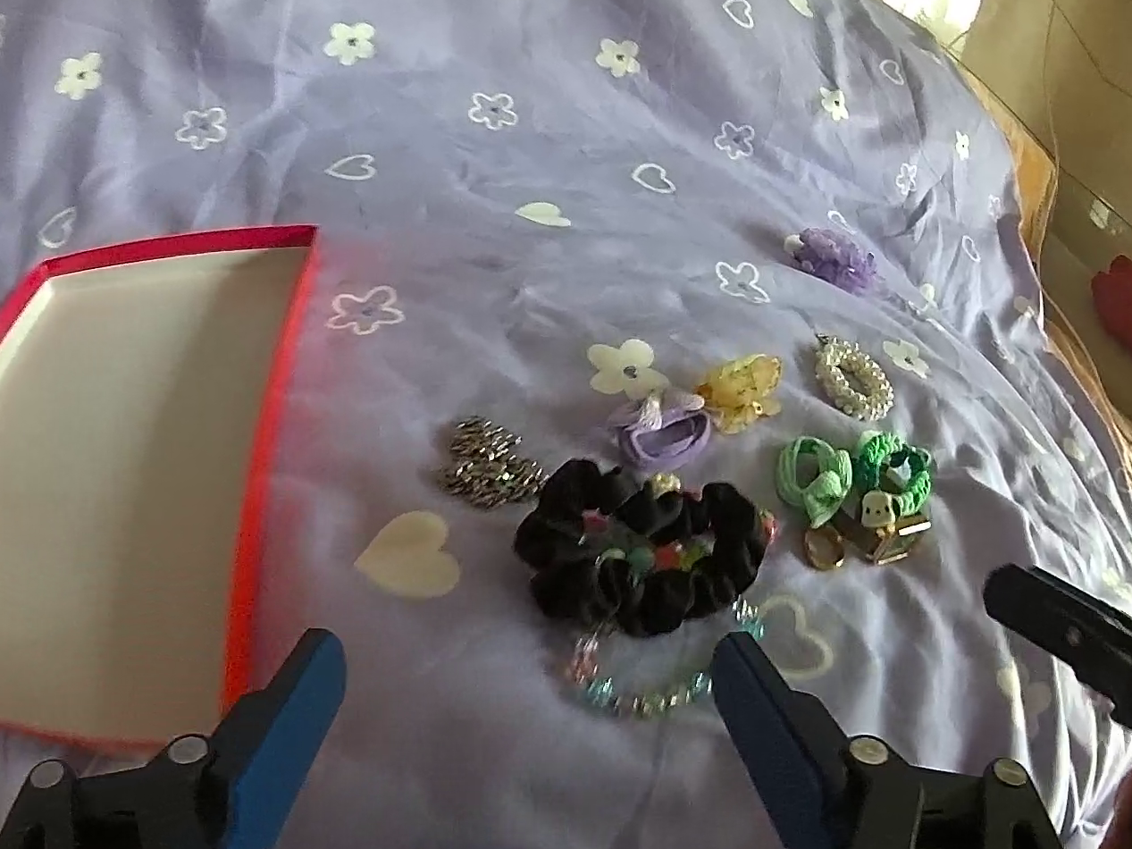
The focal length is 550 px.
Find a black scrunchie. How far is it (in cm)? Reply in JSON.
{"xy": [581, 588], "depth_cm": 16.9}
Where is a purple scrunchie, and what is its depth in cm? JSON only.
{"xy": [829, 256], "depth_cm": 37.0}
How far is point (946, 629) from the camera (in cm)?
19.3
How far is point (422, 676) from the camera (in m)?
0.164
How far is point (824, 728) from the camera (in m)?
0.076
